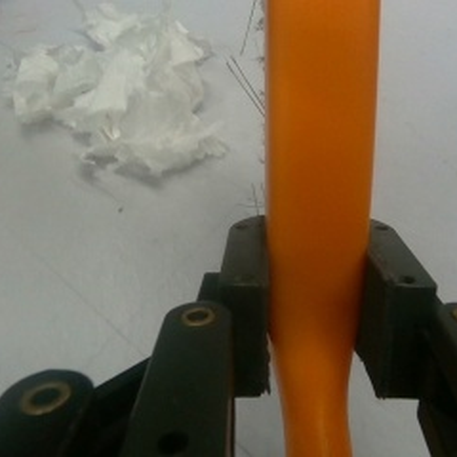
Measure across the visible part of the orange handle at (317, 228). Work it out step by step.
Physical size ≈ 2.0 cm
Edge pixels: (269, 228), (366, 228)
Size in pixels = 366 - 269 = 97 px
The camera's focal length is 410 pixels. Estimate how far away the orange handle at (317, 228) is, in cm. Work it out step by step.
Depth = focal length * physical size / size in pixels = 410 * 2.0 / 97 = 8.5 cm
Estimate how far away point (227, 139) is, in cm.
23.4
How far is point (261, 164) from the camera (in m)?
0.223
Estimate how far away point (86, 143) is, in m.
0.245
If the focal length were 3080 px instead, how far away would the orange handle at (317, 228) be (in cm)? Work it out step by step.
Depth = focal length * physical size / size in pixels = 3080 * 2.0 / 97 = 63.5 cm
